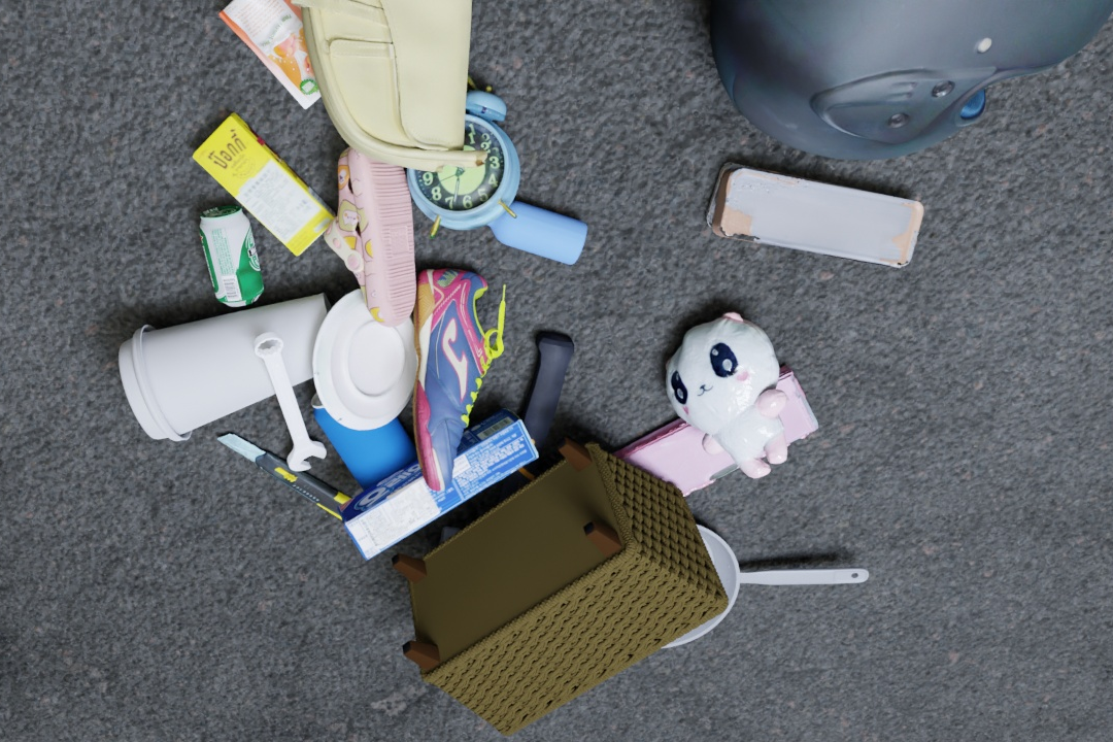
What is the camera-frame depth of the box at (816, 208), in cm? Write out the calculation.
Opposite edges: (712, 197), (917, 238)
Actual size across the view ≈ 22.2 cm
Apparent size = √((917 − 712)² + (238 − 197)²) = 209 px
Focal length ≈ 950 px
Depth = focal length × actual size ÷ apparent size = 950 × 22.2 ÷ 209 = 100.9 cm
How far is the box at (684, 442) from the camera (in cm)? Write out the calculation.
Opposite edges: (623, 459), (794, 374)
Actual size across the view ≈ 22.8 cm
Apparent size = √((794 − 623)² + (459 − 374)²) = 191 px
Depth = focal length × actual size ÷ apparent size = 950 × 22.8 ÷ 191 = 113.4 cm
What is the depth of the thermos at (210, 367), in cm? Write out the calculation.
Opposite edges: (118, 357), (323, 318)
Actual size across the view ≈ 22.8 cm
Apparent size = √((323 − 118)² + (357 − 318)²) = 209 px
Depth = focal length × actual size ÷ apparent size = 950 × 22.8 ÷ 209 = 103.6 cm
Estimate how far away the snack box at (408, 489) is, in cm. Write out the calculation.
Opposite edges: (349, 536), (526, 429)
Actual size across the view ≈ 23.1 cm
Apparent size = √((526 − 349)² + (536 − 429)²) = 207 px
Depth = focal length × actual size ÷ apparent size = 950 × 23.1 ÷ 207 = 106.0 cm
